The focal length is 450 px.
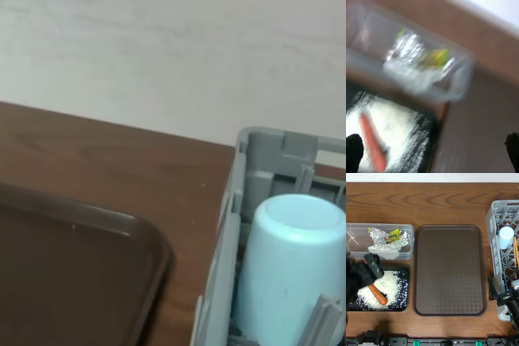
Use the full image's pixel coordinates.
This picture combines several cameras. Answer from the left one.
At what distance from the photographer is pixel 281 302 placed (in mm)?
276

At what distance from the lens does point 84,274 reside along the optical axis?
0.35 m

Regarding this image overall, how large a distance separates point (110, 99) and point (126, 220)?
0.27 m

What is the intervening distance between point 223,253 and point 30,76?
50.2 cm

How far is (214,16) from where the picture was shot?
55.4 cm

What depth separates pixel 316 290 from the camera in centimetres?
26.7

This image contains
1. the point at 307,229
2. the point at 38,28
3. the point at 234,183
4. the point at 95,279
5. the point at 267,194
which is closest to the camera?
the point at 307,229

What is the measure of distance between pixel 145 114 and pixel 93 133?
7.8 centimetres

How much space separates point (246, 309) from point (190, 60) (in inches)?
14.70

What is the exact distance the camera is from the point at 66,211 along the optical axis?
1.383ft

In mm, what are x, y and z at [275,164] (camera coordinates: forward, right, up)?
(426, 94, 7)

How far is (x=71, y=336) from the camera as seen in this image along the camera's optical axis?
0.978 ft

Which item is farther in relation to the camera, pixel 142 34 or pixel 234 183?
pixel 142 34

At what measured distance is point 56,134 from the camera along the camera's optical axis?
59.1cm

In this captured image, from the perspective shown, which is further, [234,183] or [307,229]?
[234,183]

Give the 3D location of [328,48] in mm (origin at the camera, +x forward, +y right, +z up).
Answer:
(542, 179, 144)

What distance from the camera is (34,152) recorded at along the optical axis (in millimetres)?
538
